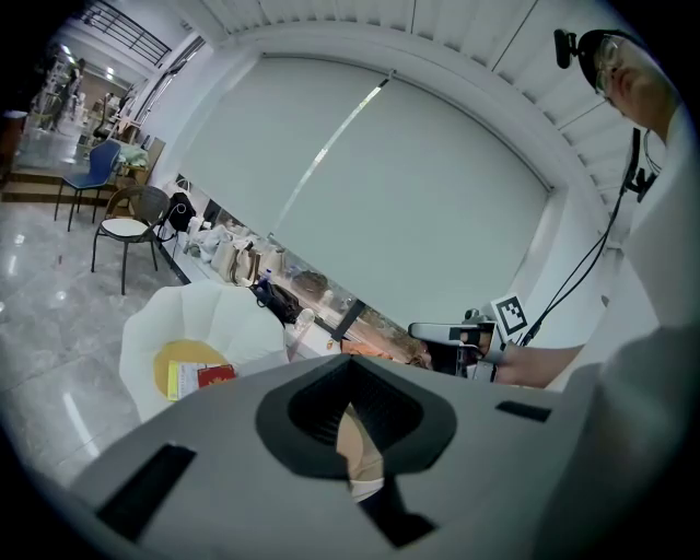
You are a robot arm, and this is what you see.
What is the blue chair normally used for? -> Sitting on
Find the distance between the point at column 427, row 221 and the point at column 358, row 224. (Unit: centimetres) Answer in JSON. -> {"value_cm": 46.7}
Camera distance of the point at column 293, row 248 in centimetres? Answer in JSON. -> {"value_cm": 115.3}
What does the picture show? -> A tilted fisheye view of a bright room with a person in glasses at the right, a large pale blind, chairs and a cluttered low ledge.
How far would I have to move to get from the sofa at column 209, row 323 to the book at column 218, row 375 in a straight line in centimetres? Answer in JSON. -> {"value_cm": 31.3}
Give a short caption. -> Fisheye view of a room with a large blind
